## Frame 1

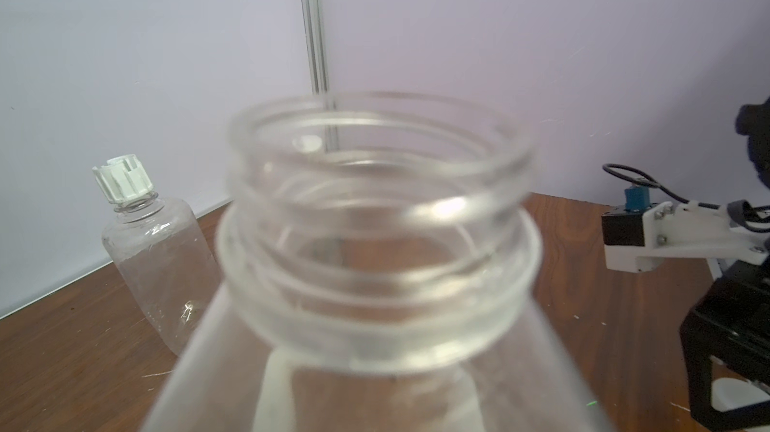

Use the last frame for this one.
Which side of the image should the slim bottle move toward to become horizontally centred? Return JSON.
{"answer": "right"}
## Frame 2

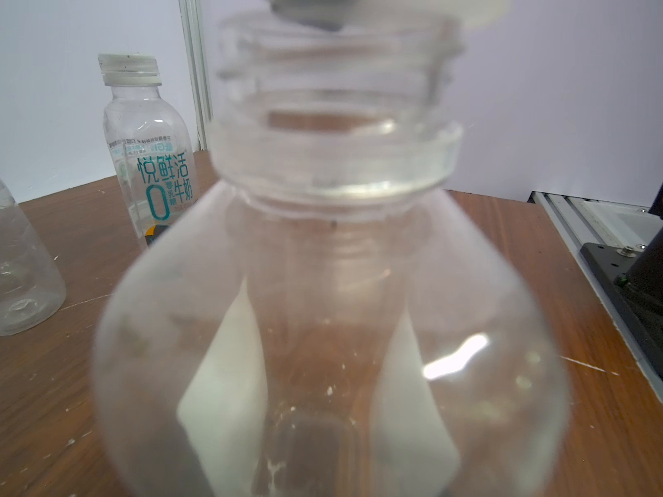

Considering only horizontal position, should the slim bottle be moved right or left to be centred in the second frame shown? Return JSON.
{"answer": "right"}
